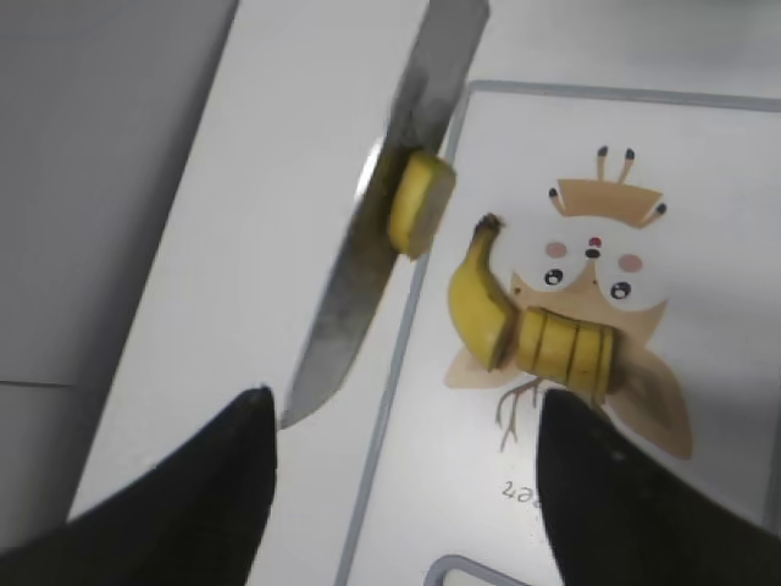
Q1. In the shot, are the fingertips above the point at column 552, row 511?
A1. Yes.

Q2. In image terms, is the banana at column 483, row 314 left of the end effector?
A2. No

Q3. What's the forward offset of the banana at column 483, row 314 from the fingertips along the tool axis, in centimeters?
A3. The banana at column 483, row 314 is 22.3 centimeters ahead.

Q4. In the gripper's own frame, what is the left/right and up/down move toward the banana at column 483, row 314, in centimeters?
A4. It's 5.1 centimeters right and 7.4 centimeters down.

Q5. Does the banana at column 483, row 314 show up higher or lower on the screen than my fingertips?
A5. In the picture, the banana at column 483, row 314 appears higher than the fingertips.

